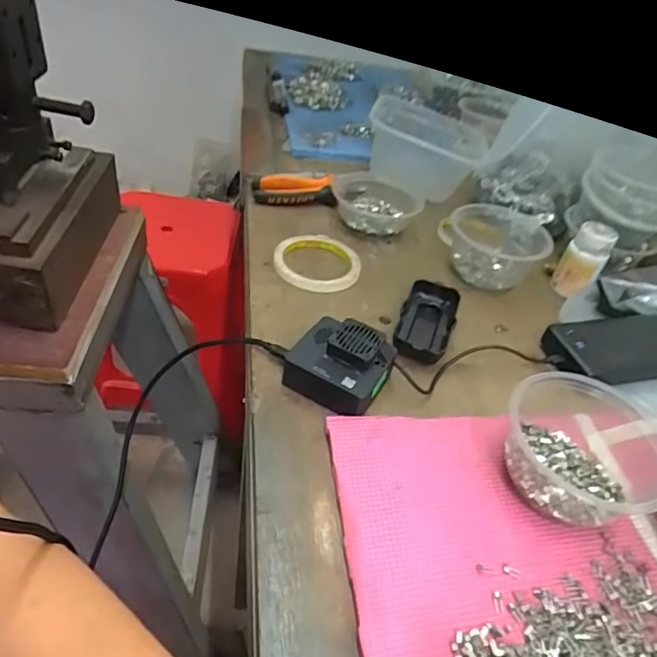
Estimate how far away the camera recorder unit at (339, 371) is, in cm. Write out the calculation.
Edges: (298, 340), (383, 386)
Physical size: about 8.4 cm
Size in the image = sqrt((383 - 298)^2 + (386 - 340)^2) = 97 px
Focal length: about 510 px
Distance from the camera = focal length * physical size / size in the image = 510 * 8.4 / 97 = 44.2 cm
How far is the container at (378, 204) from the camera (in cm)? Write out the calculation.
Edges: (334, 175), (416, 216)
Physical size: about 12.1 cm
Size in the image = sqrt((416 - 334)^2 + (216 - 175)^2) = 92 px
Distance from the camera = focal length * physical size / size in the image = 510 * 12.1 / 92 = 67.1 cm
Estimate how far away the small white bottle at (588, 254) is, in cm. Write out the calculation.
Edges: (604, 224), (561, 296)
Physical size: about 9.8 cm
Size in the image = sqrt((604 - 561)^2 + (296 - 224)^2) = 84 px
Distance from the camera = focal length * physical size / size in the image = 510 * 9.8 / 84 = 59.5 cm
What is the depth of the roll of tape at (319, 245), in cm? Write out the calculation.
Edges: (272, 263), (361, 263)
Physical size: about 10.1 cm
Size in the image = 361 - 272 = 89 px
Distance from the camera = focal length * physical size / size in the image = 510 * 10.1 / 89 = 57.9 cm
